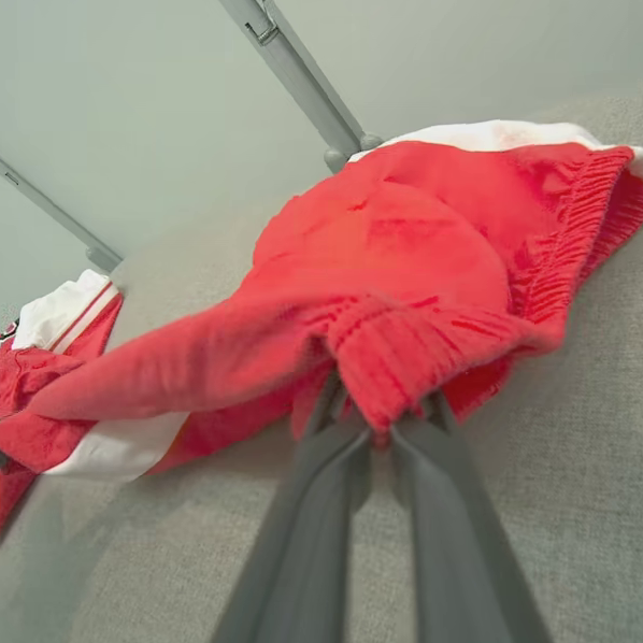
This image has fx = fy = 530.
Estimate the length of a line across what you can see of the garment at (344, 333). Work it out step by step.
True size ≈ 24.6 cm
Edges: (168, 467), (597, 142)
Size in pixels = sqrt((597 - 168)^2 + (467 - 142)^2) = 538 px
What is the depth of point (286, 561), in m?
0.062
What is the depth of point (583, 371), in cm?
17.8
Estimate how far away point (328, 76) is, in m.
0.690
